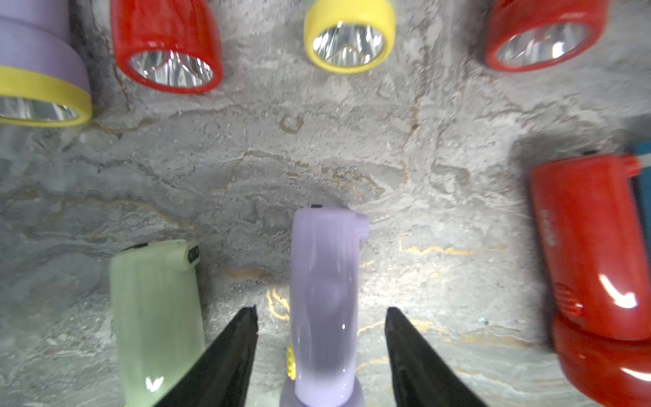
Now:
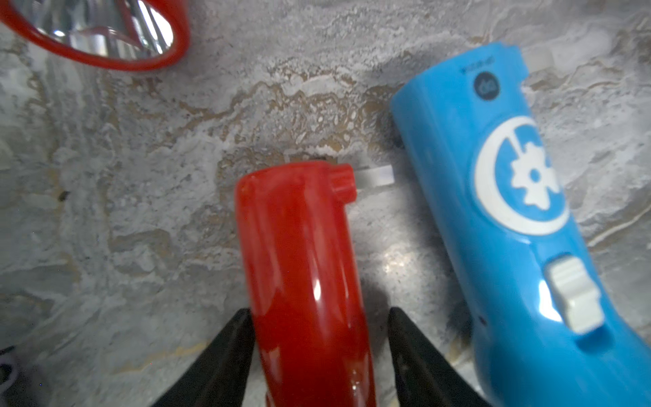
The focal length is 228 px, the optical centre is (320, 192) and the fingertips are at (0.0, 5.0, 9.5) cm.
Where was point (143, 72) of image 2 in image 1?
[491, 69]
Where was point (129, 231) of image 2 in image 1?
[446, 163]
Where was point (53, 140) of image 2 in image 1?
[421, 90]
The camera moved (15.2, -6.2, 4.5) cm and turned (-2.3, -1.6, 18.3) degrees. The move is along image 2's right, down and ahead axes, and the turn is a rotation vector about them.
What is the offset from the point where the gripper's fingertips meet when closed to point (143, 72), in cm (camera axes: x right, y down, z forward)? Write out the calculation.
Match in image 1: (491, 69)
Lens distortion: small
With the camera's turn undone = (491, 69) rotated by (2.3, 1.6, -18.3) degrees = (455, 3)
Shift in x = 455 − 143 = 312 px
Pixels from centre = 455 − 320 = 135 px
Depth = (focal length × move right − pixels from centre × move ahead) ÷ shift = (228 × 15.2 − 135 × 4.5) ÷ 312 = (3465.6 − 607.5) ÷ 312 = 2858.1 ÷ 312 = 9.2 cm
Right of the camera ≈ -7.2 cm
Down from the camera ≈ -4.5 cm
Offset = (right, down, depth) − fingertips = (-7.2, -4.5, 9.2) − (0.0, 5.0, 9.5) = (-7.2, -9.5, -0.3) cm
Between the fingers? no
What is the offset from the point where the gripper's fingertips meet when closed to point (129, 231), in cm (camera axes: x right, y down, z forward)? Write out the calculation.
Match in image 1: (446, 163)
Lens distortion: small
With the camera's turn undone = (446, 163) rotated by (2.3, 1.6, -18.3) degrees = (438, 113)
Shift in x = 438 − 129 = 309 px
Pixels from centre = 438 − 320 = 118 px
Depth = (focal length × move right − pixels from centre × move ahead) ÷ shift = (228 × 15.2 − 118 × 4.5) ÷ 309 = (3465.6 − 531) ÷ 309 = 2934.6 ÷ 309 = 9.5 cm
Right of the camera = (x − centre x) × depth ÷ focal length = (129 − 320) × 9.5 ÷ 228 = -8.0 cm
Down from the camera = (y − centre y) × depth ÷ focal length = (231 − 192) × 9.5 ÷ 228 = 1.6 cm
Offset = (right, down, depth) − fingertips = (-8.0, 1.6, 9.5) − (0.0, 5.0, 9.5) = (-8.0, -3.4, 0.0) cm
Between the fingers? no
